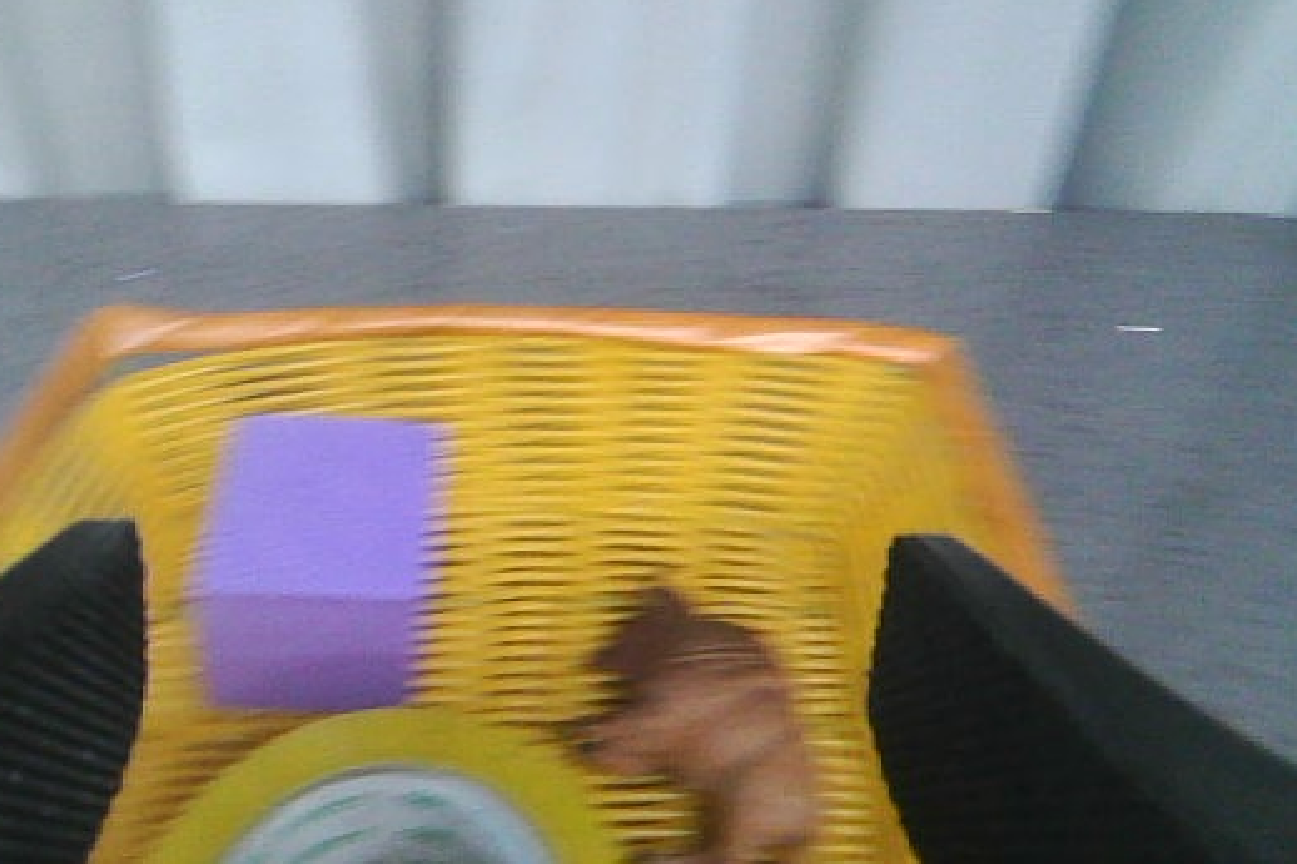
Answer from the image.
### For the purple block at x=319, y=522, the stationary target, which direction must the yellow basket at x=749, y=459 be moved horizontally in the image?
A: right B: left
B

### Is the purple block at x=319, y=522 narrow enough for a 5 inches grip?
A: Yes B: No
A

